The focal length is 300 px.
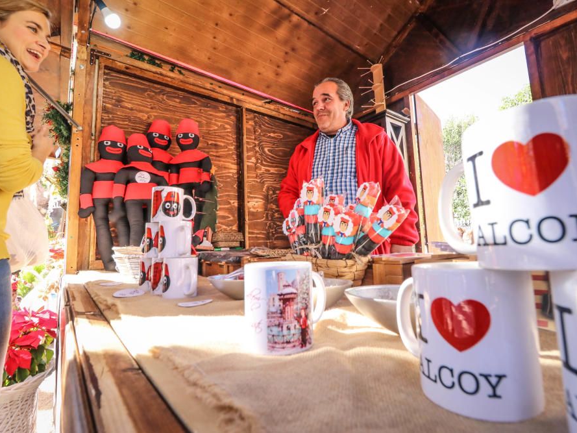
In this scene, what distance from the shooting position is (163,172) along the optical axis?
2120 millimetres

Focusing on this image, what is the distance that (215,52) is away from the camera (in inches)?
102

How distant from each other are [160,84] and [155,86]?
5 cm

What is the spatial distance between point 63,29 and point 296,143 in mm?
2094

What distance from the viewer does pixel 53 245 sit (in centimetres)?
342

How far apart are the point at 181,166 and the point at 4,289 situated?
4.84ft

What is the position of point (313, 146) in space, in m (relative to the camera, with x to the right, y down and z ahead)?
(0.17, -0.46, 1.99)

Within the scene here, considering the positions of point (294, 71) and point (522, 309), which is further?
point (294, 71)

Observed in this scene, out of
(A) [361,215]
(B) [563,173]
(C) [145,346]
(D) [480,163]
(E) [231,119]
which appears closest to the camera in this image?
(B) [563,173]

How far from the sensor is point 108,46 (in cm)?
222

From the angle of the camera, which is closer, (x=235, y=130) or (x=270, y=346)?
(x=270, y=346)

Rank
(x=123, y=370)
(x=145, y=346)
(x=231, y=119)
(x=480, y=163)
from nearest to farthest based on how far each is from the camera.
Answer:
(x=480, y=163) < (x=123, y=370) < (x=145, y=346) < (x=231, y=119)

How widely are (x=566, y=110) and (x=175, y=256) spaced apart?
82 cm

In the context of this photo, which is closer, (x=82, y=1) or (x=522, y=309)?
(x=522, y=309)

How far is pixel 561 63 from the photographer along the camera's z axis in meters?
1.98

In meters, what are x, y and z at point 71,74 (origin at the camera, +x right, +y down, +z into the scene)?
(-1.59, -1.05, 2.31)

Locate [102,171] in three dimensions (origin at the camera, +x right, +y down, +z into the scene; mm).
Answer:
(-1137, -279, 1913)

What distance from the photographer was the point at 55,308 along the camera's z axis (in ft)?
7.17

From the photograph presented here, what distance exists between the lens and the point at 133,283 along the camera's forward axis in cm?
108

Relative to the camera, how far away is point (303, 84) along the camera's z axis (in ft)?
10.2

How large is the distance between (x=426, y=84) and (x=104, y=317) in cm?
307

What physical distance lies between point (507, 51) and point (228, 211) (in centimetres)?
256

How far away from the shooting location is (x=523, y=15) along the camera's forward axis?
2218 mm
